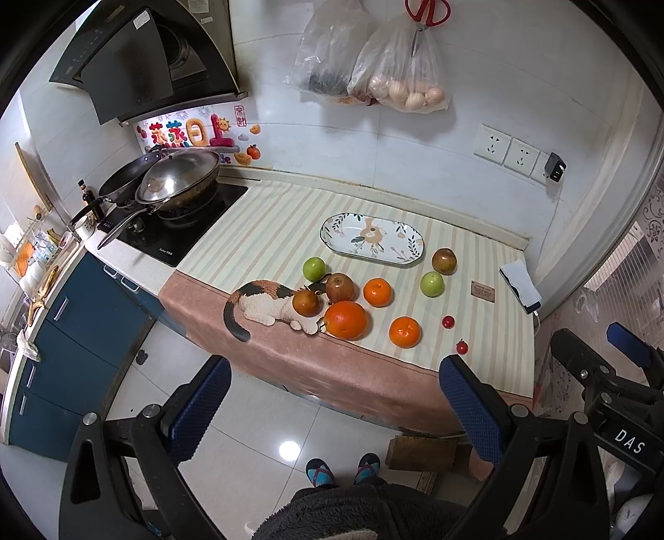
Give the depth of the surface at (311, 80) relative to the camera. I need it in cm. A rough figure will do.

roughly 44 centimeters

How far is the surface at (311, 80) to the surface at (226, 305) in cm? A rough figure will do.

roughly 56 centimeters

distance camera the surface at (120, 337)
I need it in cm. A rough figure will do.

roughly 107 centimeters

